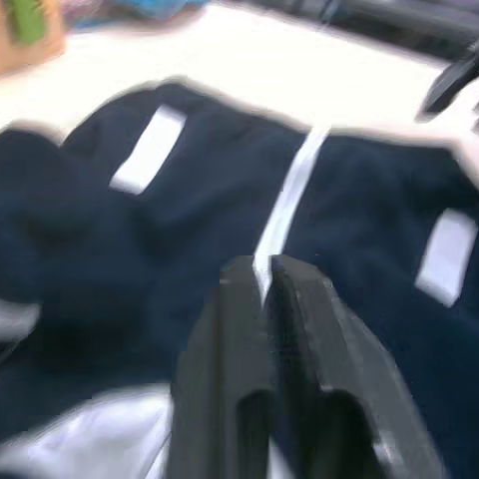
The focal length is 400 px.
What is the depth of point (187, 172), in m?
0.29
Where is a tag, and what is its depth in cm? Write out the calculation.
Position in the image: (444, 263)
Opposite edges: (425, 250), (467, 263)
Span in the image = sqrt((467 - 425)**2 + (263 - 250)**2) = 44 px
Physical span ~ 2.9 cm
Distance from the camera = focal length * physical span / span in the image = 400 * 2.9 / 44 = 26.4 cm
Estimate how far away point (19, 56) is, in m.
0.40
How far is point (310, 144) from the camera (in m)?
0.34
